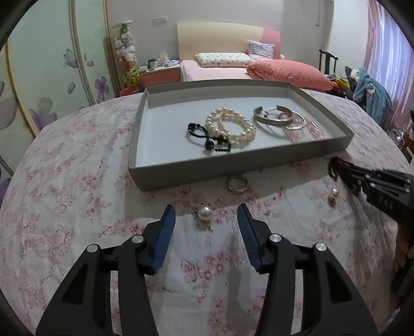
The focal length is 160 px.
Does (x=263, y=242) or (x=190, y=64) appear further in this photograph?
(x=190, y=64)

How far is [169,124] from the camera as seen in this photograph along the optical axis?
0.229m

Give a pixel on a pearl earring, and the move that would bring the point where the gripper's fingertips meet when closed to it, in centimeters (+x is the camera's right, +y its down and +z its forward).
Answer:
(204, 213), offset (-0.2, 0.4, 0.4)

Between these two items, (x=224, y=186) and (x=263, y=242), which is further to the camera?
(x=224, y=186)

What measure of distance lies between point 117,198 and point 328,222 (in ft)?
0.726

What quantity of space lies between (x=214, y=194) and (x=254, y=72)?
4.916ft

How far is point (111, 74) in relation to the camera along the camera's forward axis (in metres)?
1.489

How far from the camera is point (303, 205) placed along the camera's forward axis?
0.459 ft

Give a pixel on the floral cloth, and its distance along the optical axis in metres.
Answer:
(77,206), 0.135 metres

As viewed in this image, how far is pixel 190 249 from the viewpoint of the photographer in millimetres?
117

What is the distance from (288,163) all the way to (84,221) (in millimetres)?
243

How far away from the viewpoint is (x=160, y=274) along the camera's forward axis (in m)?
0.101

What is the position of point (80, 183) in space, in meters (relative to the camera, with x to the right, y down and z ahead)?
(-0.162, 0.019, 0.158)

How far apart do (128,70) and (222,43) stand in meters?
1.246

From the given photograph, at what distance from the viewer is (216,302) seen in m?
0.087

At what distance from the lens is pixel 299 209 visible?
13.7cm

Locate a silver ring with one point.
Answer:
[236,183]

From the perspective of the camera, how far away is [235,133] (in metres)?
0.201

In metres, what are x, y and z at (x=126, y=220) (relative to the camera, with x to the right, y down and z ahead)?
(-0.076, 0.049, 0.131)
